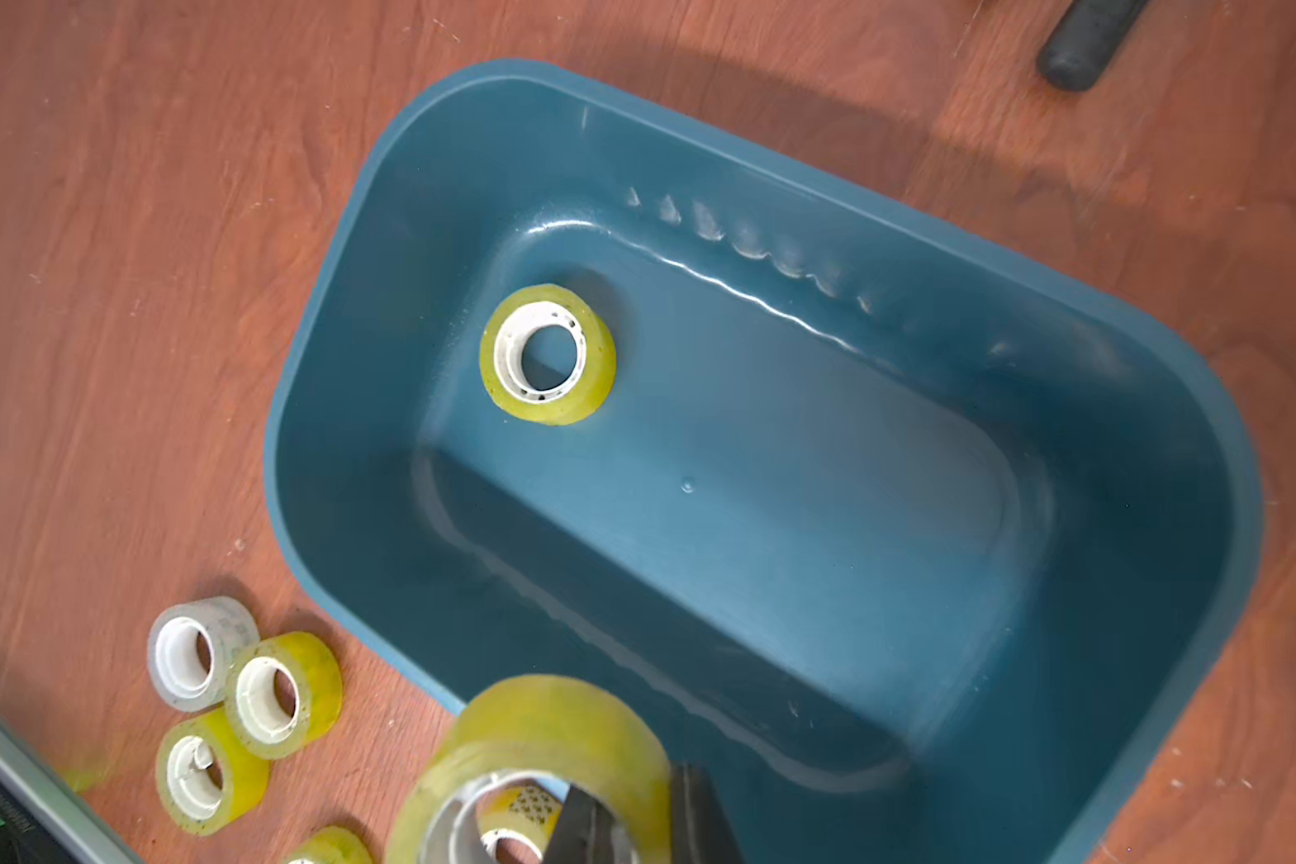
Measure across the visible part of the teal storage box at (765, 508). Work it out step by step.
Real size ≈ 24.6 cm
Edges: (334, 236), (1156, 756)
Size in the image = sqrt((1156 - 334)^2 + (756 - 236)^2) = 973 px
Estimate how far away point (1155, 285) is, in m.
0.17
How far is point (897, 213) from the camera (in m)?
0.13
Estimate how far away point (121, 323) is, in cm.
28.3
